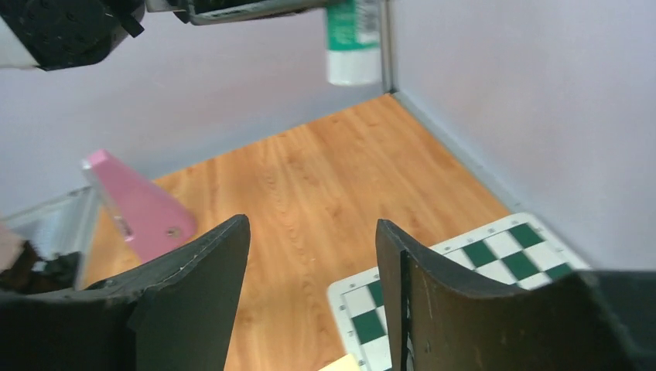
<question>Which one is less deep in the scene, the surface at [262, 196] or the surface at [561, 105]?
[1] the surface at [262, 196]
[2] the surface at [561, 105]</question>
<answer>[2] the surface at [561, 105]</answer>
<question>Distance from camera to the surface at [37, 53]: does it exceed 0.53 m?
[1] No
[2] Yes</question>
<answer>[1] No</answer>
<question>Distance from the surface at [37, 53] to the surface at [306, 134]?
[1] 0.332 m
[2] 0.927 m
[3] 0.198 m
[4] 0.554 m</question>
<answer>[4] 0.554 m</answer>
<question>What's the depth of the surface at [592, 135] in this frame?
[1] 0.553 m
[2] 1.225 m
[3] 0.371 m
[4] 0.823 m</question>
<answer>[3] 0.371 m</answer>
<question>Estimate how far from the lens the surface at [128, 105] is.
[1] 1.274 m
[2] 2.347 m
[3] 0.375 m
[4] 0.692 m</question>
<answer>[4] 0.692 m</answer>
